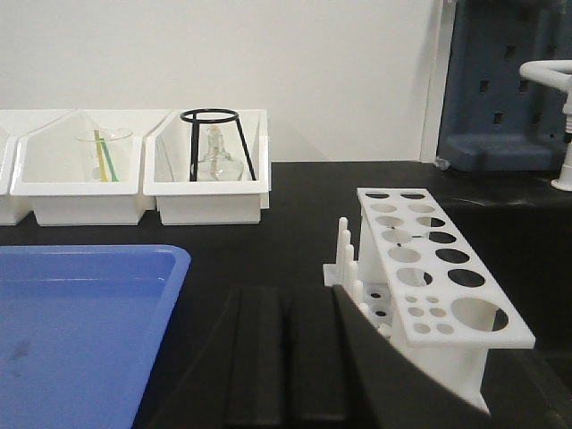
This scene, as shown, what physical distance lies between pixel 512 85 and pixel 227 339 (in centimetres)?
81.8

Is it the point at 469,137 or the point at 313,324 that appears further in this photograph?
the point at 469,137

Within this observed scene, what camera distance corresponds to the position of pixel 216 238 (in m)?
0.551

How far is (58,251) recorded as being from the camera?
0.459 metres

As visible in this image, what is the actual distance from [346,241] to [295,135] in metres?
0.445

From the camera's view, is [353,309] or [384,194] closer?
[353,309]

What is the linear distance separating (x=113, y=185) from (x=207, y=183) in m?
0.116

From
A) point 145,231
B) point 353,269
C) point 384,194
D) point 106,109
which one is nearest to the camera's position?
point 353,269

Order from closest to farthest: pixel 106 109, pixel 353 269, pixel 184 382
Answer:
1. pixel 184 382
2. pixel 353 269
3. pixel 106 109

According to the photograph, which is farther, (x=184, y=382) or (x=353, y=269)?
(x=353, y=269)

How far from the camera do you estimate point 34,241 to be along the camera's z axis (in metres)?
0.546

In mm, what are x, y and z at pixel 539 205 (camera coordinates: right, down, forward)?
(369, 3, 657)

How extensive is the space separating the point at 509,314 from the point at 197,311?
267 millimetres

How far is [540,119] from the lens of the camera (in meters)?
0.790

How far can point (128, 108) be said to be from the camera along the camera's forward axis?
79.6cm

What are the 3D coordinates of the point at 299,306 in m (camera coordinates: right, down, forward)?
(0.003, 0.023, 0.100)

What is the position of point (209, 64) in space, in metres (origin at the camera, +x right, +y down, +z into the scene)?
(-0.135, -0.239, 0.769)

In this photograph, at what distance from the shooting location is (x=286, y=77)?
2.558ft

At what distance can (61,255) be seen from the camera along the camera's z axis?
456mm

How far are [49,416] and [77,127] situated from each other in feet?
1.651

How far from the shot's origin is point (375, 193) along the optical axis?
437 mm

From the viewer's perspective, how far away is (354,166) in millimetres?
808

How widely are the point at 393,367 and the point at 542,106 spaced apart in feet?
2.779
